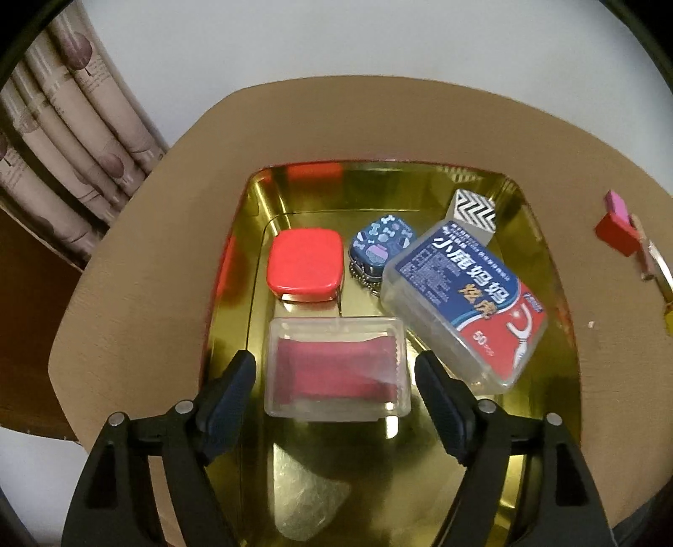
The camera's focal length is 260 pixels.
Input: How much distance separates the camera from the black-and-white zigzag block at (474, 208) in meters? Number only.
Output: 0.150
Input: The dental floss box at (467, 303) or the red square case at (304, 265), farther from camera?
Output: red square case
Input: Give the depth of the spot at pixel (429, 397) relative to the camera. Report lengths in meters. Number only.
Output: 0.091
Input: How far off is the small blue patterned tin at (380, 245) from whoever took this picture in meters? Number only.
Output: 0.149
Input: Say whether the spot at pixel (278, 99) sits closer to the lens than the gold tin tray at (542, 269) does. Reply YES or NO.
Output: NO
